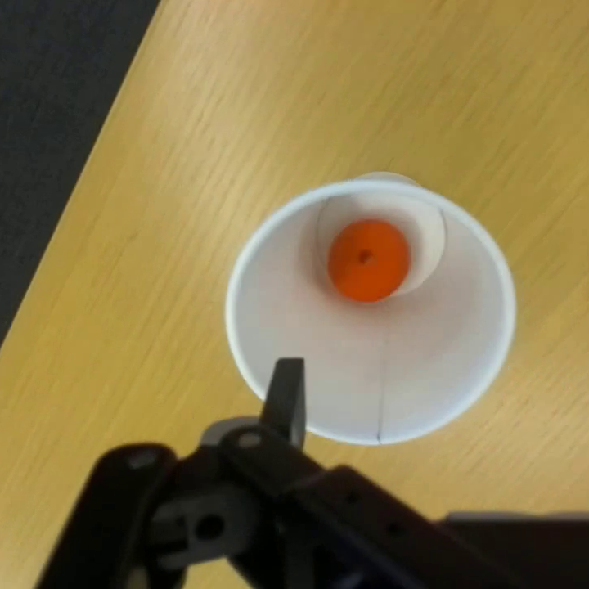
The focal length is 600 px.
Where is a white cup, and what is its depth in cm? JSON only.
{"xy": [403, 354], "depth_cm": 24.4}
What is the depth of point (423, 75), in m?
0.26
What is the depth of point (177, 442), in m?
0.34
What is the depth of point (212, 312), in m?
0.31
